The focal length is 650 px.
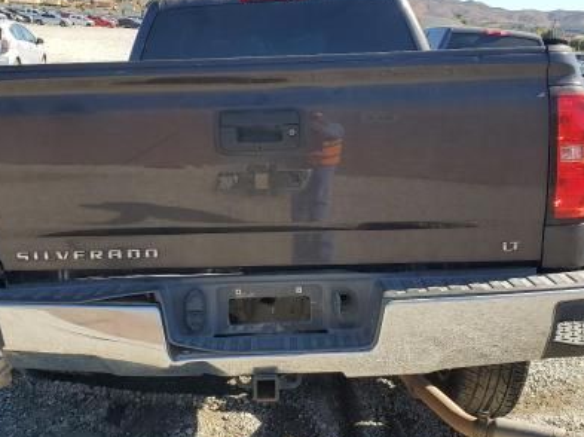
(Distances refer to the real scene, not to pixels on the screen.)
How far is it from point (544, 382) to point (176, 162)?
2.61 meters

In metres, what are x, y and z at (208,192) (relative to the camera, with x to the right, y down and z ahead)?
(-0.30, -0.09, 2.33)

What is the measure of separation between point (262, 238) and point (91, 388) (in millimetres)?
1704

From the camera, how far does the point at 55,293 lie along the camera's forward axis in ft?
7.62

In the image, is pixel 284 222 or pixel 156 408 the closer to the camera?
pixel 284 222

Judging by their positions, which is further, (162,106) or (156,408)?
(156,408)

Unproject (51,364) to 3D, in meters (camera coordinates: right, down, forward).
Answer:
(-0.88, 0.54, 2.39)

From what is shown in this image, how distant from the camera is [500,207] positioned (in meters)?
2.39

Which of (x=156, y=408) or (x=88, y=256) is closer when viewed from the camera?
(x=88, y=256)

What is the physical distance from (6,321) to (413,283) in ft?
4.75

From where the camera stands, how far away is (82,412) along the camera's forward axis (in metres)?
3.30

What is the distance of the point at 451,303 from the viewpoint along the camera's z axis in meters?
2.30

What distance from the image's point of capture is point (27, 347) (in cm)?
232

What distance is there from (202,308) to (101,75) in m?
0.91

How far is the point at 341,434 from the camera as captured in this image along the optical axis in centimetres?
315

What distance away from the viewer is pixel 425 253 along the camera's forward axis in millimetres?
2442

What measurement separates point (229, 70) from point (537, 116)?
111 centimetres

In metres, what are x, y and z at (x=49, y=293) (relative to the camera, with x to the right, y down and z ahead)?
(-0.87, 0.27, 2.33)

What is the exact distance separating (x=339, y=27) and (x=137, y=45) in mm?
1192

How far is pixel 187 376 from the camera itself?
2.54m

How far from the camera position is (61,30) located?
46655 mm
